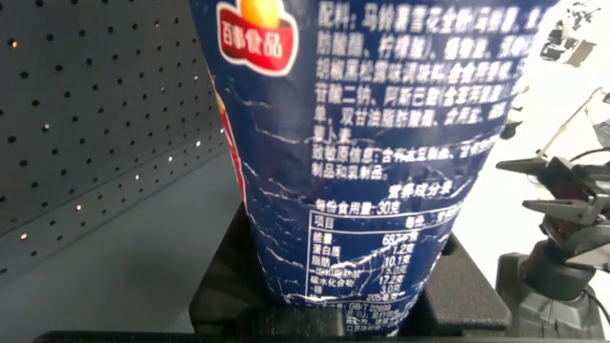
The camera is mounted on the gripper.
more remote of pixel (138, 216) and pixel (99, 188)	pixel (138, 216)
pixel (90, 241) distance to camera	33cm
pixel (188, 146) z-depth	41cm
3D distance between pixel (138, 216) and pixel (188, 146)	11cm
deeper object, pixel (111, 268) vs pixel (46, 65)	pixel (111, 268)
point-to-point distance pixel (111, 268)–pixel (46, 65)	20cm
